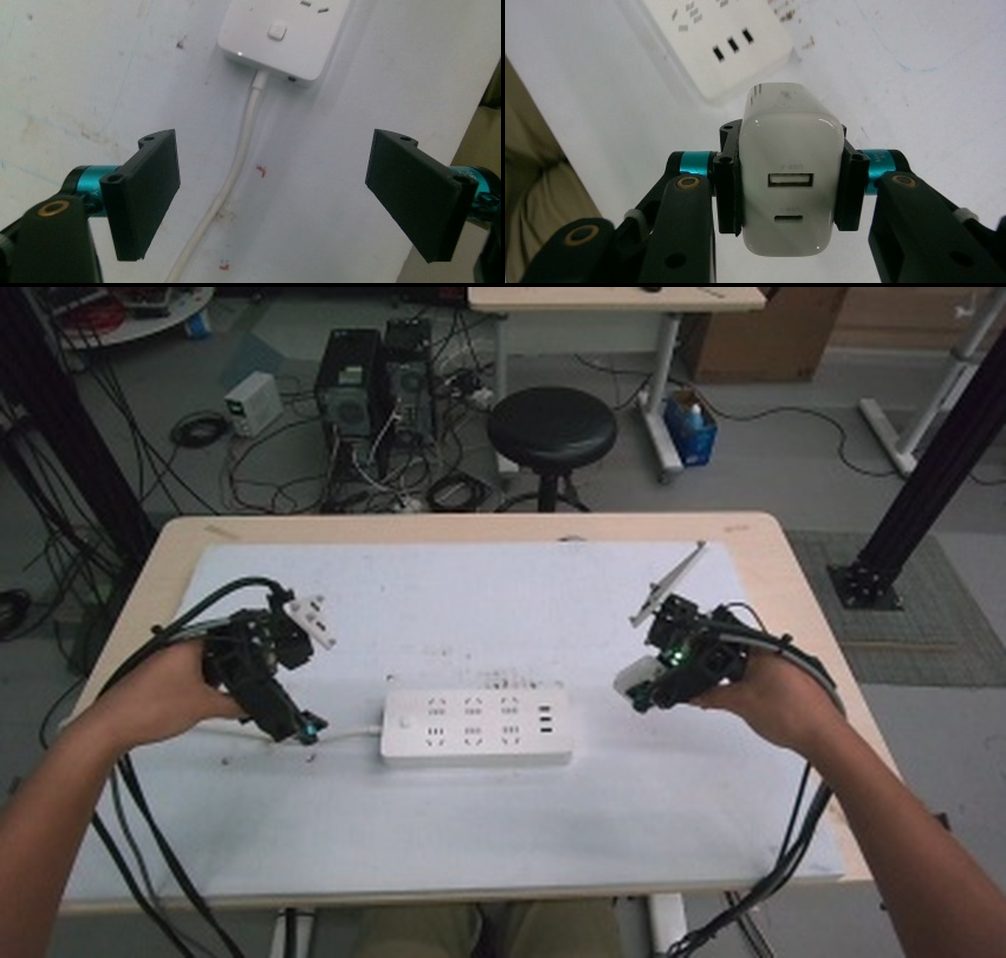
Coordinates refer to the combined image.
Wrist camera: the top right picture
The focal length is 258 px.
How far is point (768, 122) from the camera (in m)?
0.08
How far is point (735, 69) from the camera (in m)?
0.21
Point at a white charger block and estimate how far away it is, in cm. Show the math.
Location: (791, 194)
Edge pixels: (742, 169), (840, 169)
Apparent size = 840 - 742 = 98 px
True size ~ 3.2 cm
Depth = focal length * true size / apparent size = 258 * 3.2 / 98 = 8.4 cm
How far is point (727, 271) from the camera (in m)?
0.22
